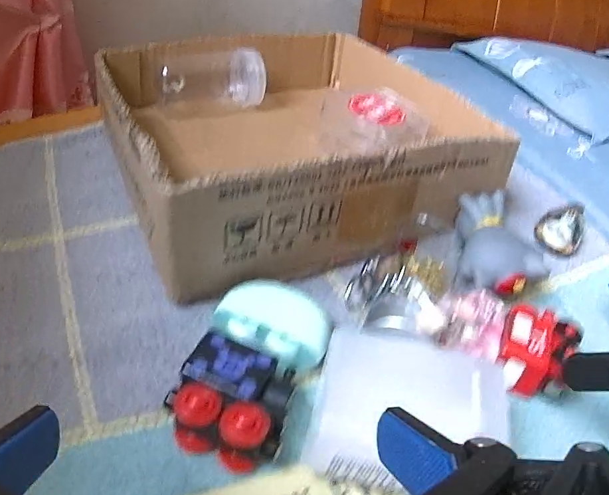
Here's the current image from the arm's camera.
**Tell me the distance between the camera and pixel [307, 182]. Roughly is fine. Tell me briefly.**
It's 248 mm away.

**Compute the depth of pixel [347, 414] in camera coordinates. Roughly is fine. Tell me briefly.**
Looks like 183 mm.

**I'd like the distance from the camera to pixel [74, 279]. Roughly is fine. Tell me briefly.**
268 mm, roughly.

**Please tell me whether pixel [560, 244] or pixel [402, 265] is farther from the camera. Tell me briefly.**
Probably pixel [560, 244].

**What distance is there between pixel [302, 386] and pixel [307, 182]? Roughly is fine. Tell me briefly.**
roughly 101 mm

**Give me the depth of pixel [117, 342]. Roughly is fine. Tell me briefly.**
It's about 239 mm away.

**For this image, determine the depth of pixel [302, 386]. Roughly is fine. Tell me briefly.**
The depth is 237 mm.

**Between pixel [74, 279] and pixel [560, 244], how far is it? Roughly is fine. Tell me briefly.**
The distance is about 355 mm.

